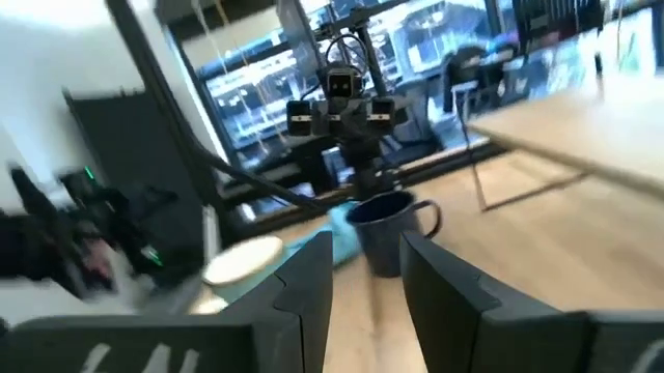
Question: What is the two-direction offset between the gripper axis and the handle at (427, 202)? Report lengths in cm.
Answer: Right 11.8 cm; down 13.7 cm

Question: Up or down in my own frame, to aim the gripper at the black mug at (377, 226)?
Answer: Down

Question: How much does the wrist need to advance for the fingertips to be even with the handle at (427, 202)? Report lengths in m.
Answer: Around 0.353 m

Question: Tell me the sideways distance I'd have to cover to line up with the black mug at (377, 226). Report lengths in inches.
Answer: Right 1.5 in

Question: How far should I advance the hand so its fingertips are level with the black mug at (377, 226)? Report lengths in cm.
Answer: Around 28.9 cm

